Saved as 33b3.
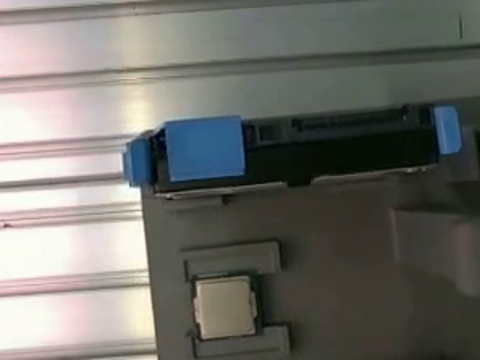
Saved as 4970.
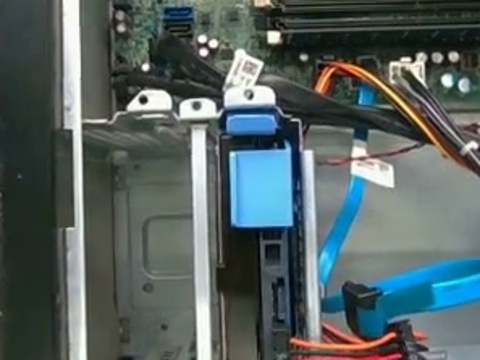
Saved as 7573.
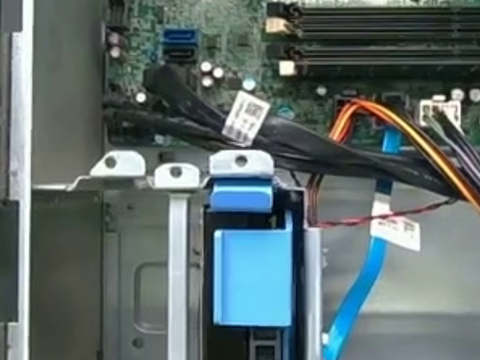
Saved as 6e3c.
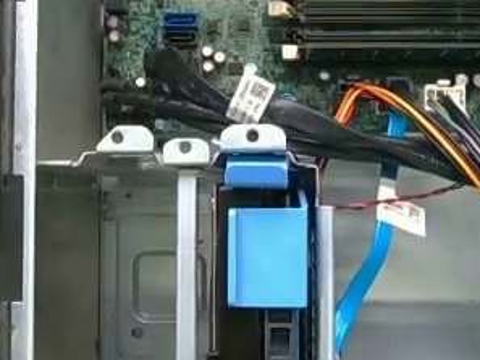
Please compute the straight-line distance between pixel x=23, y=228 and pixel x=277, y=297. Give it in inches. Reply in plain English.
Roughly 2.7 inches.
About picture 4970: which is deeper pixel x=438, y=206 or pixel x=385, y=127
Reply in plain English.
Farther: pixel x=438, y=206
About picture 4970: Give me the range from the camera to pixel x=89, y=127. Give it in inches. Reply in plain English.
9.2 inches or so.
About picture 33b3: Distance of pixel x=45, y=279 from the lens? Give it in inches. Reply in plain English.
That's 14.9 inches.
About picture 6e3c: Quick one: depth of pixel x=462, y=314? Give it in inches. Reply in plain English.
12.7 inches.
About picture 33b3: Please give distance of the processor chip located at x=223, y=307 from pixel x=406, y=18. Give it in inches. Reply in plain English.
~7.9 inches
